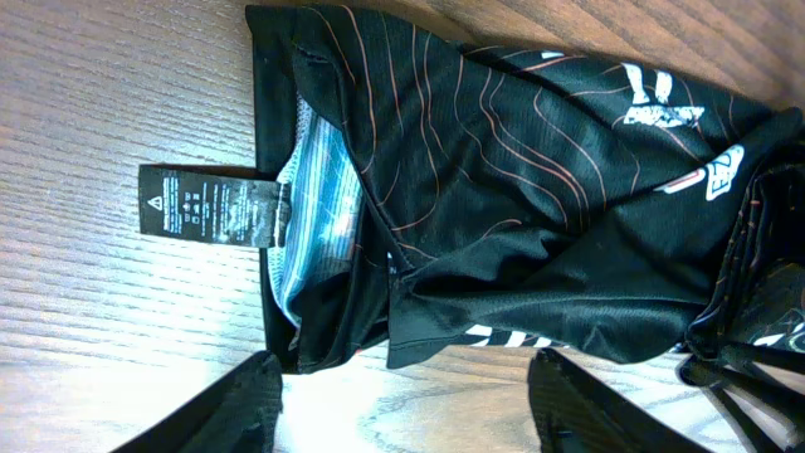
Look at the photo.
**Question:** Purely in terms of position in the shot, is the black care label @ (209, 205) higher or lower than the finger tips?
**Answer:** higher

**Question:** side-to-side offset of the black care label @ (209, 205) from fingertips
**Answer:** left 8.1 cm

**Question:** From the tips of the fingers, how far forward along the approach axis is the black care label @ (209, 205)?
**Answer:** around 8.5 cm

